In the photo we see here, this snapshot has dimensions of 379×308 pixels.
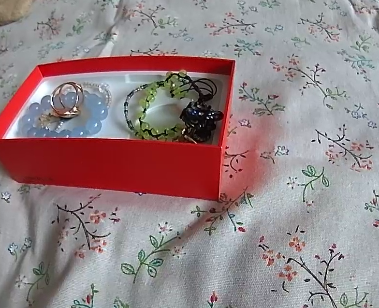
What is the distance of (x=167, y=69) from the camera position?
9.79 inches

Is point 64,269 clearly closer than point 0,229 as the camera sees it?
Yes

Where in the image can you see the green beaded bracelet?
[157, 113]

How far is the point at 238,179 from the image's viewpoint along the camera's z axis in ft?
0.74

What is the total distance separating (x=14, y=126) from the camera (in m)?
0.23

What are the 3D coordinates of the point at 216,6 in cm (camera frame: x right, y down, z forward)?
(3.0, -20.8, 37.9)

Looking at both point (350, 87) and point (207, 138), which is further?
point (350, 87)

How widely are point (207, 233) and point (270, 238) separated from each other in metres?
0.04

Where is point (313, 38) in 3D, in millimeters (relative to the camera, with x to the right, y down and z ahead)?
(150, -157, 342)

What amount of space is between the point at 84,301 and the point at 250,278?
113 millimetres

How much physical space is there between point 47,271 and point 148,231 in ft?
0.27

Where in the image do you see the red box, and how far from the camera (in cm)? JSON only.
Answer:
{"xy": [114, 166], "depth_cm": 20.4}

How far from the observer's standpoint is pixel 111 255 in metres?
0.19

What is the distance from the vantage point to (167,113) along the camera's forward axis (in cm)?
22.8

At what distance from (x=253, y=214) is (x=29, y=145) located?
0.17 m

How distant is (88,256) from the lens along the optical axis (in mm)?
194

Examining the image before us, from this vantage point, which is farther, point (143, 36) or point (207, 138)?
point (143, 36)

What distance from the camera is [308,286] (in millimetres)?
168

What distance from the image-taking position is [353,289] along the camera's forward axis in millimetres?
163
